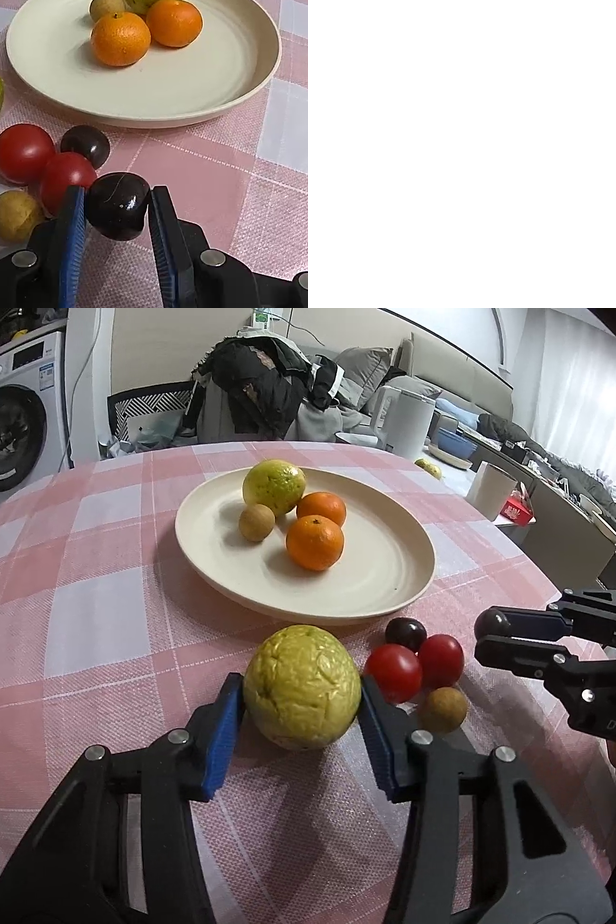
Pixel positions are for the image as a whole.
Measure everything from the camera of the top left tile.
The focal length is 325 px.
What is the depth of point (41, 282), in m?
0.072
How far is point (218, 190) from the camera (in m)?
0.164
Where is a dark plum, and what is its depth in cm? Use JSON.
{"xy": [119, 212], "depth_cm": 11.2}
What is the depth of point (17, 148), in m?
0.154
